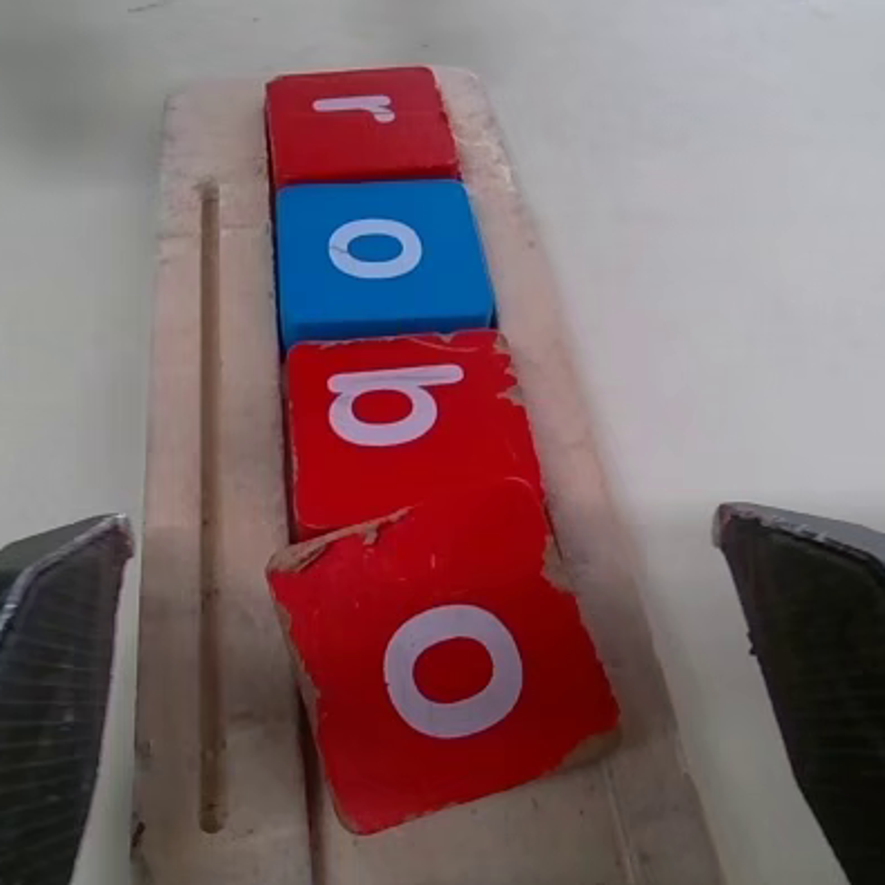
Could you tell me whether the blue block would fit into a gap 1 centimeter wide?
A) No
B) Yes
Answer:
A) No
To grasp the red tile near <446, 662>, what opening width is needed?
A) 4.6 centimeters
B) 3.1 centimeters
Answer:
B) 3.1 centimeters
